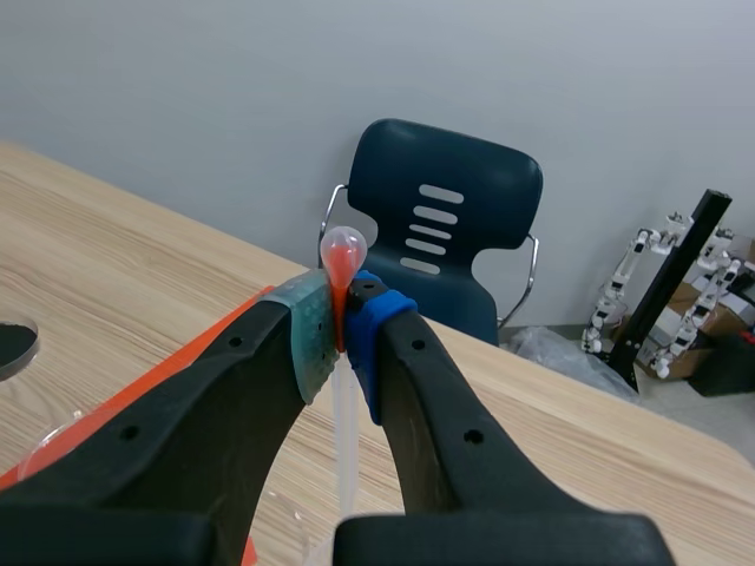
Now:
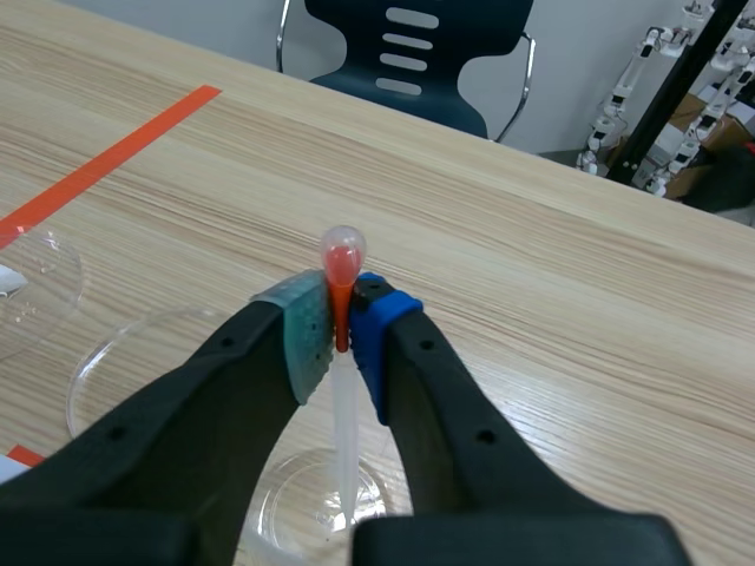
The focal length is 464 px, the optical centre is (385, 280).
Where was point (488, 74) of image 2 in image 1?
[499, 264]
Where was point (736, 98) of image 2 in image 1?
[727, 289]
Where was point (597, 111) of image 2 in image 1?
[599, 293]
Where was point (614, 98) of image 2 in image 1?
[613, 284]
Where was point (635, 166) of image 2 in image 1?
[637, 345]
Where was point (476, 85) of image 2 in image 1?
[487, 271]
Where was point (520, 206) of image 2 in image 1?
[517, 409]
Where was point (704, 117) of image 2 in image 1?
[698, 307]
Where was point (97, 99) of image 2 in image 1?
[190, 293]
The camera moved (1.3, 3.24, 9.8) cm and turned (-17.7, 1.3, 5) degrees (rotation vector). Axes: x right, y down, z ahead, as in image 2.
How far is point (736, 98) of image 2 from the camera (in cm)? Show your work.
Match in image 1: (727, 289)
Lens distortion: too large to triangulate
Estimated depth ≈ 171.5 cm
